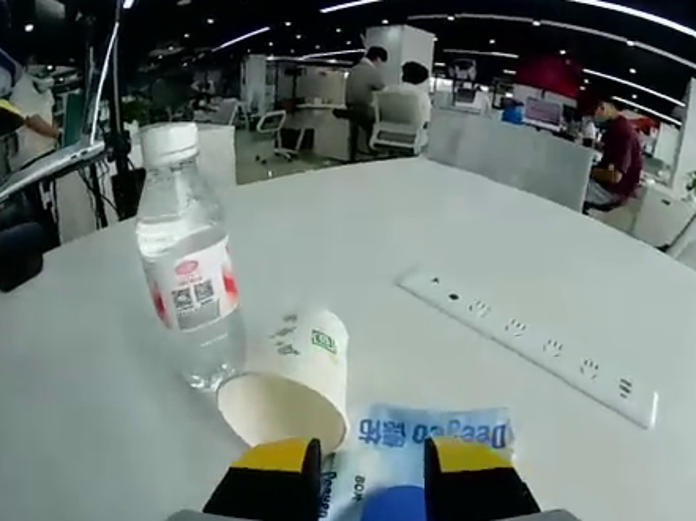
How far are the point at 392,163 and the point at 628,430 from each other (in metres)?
0.857

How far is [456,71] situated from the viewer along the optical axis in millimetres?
3031

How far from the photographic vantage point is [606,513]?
11.8 cm

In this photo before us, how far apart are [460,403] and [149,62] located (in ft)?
19.362

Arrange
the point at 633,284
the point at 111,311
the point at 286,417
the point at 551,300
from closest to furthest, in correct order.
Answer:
the point at 286,417
the point at 111,311
the point at 551,300
the point at 633,284

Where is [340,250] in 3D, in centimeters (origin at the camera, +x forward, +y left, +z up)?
(42.2, 1.0, 1.3)

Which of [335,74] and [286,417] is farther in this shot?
[335,74]

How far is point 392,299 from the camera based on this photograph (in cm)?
33.1

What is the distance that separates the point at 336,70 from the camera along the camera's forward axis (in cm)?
479.9

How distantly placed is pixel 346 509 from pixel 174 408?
14.3 centimetres

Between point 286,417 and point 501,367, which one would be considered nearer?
point 286,417

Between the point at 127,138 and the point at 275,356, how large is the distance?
810mm

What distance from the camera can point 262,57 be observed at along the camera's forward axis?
4.621m

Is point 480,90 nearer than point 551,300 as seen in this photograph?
No

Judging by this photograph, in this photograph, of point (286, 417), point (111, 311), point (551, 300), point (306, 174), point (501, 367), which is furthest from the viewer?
point (306, 174)

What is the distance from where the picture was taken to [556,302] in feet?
1.107

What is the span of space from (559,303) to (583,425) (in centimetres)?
17.8

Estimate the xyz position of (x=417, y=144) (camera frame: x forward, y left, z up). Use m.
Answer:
(2.660, -0.571, 0.987)

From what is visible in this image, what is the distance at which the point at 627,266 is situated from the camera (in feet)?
1.476

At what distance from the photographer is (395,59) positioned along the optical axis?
178.47 inches

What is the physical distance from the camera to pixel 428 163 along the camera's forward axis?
3.181 ft

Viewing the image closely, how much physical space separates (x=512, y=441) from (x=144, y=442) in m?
0.241

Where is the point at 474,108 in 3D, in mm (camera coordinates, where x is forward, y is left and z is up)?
(3053, -1280, 1618)
